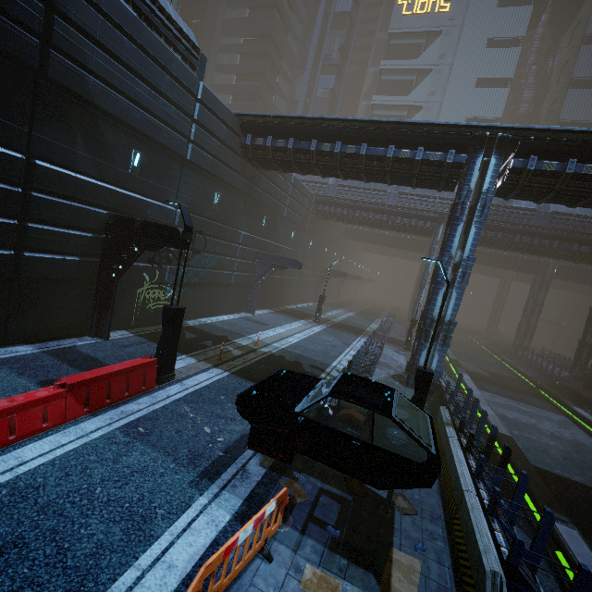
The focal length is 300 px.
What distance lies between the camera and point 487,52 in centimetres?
4691

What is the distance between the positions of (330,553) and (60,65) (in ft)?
46.4

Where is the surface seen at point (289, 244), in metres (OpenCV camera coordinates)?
(-0.66, -4.91, 28.28)

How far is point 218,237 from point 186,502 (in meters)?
14.7

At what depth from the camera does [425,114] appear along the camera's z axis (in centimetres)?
5022

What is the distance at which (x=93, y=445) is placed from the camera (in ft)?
20.5

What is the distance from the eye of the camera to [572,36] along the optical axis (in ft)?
161

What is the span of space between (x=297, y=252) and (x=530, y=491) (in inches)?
970

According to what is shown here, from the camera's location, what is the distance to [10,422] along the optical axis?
571 centimetres

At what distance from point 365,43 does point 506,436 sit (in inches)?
3308

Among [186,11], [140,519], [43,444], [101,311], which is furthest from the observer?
[186,11]

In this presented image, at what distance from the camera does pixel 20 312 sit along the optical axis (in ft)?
31.7

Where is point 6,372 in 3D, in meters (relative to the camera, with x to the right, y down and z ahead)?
(-7.94, 2.09, 8.10)

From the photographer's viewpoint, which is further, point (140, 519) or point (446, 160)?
point (446, 160)

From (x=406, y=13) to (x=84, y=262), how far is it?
6717cm

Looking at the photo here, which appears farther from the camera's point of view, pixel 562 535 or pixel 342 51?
pixel 342 51

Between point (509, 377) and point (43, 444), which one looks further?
point (509, 377)

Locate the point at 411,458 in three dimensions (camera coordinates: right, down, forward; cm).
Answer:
(197, 278, 506)

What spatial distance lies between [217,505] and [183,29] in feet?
57.6

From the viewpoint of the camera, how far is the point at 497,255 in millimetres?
38344

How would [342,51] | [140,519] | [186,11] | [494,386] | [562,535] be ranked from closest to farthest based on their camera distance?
1. [140,519]
2. [562,535]
3. [494,386]
4. [186,11]
5. [342,51]

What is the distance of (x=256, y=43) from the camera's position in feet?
139

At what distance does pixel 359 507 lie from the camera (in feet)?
20.4
